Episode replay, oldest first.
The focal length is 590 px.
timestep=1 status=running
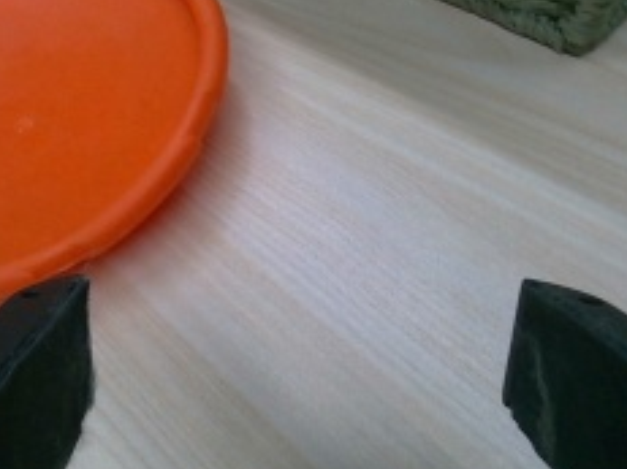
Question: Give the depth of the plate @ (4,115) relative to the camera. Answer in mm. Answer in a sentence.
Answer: The distance between the lens and the plate @ (4,115) is 196 millimeters.

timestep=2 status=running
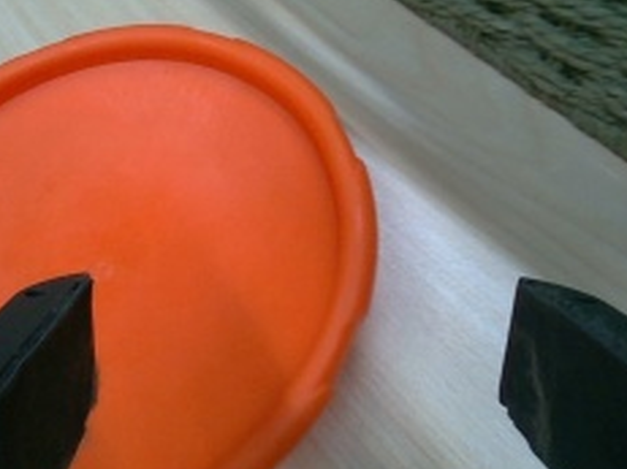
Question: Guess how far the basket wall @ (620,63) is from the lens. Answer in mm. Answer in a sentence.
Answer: From the lens, the basket wall @ (620,63) is about 152 millimeters away.

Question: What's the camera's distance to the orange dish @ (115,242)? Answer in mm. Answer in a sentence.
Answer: The orange dish @ (115,242) appears at a camera distance of 164 millimeters.

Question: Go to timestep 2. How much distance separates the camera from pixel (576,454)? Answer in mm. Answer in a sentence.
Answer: In camera coordinates, pixel (576,454) has a depth of 83 millimeters.

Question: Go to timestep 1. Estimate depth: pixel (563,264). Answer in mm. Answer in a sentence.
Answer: From the lens, pixel (563,264) is about 157 millimeters away.

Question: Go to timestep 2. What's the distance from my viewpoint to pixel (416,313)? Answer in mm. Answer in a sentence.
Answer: The estimated depth of pixel (416,313) from the camera is 154 millimeters.

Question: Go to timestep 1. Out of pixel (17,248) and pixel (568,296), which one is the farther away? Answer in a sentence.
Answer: Checking pixel (17,248) against pixel (568,296), the farther from the camera turns out to be pixel (17,248).

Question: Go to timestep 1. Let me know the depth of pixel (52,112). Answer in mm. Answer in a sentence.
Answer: The z-distance from the camera to pixel (52,112) is 196 millimeters.

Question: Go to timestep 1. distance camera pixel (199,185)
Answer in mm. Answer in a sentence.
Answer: From the lens, pixel (199,185) is about 180 millimeters away.

